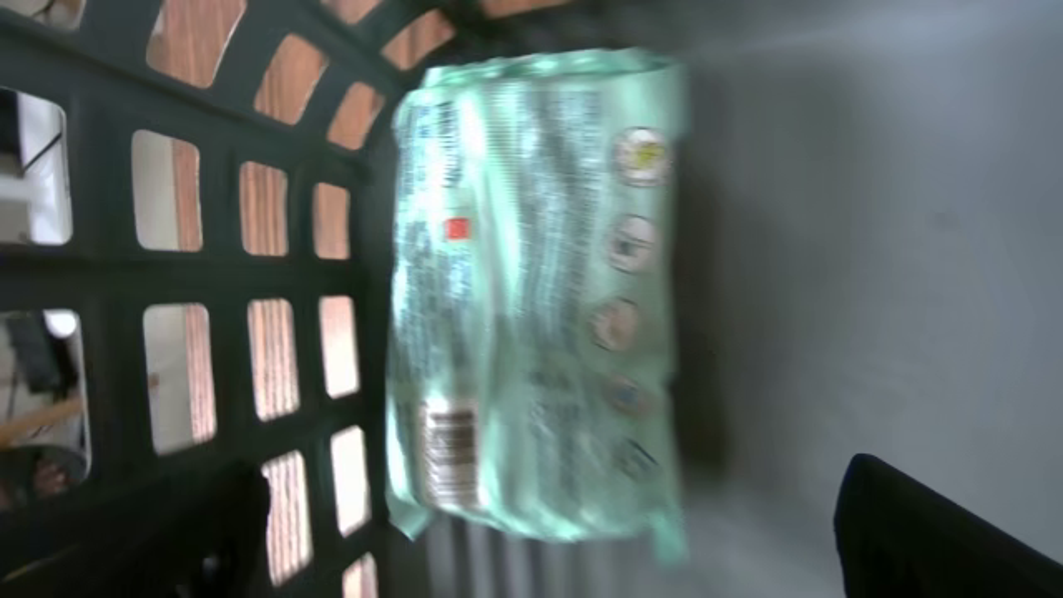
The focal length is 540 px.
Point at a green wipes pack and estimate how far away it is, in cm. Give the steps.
Location: (533, 348)
Edge pixels: (536, 55), (536, 537)
Size in pixels = 537 - 55 = 482 px
True size ≈ 11.5 cm
Distance from the camera = focal length · true size / size in pixels = 540 · 11.5 / 482 = 12.9 cm
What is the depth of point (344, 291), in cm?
14.1
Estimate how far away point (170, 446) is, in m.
0.09
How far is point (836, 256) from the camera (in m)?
0.14
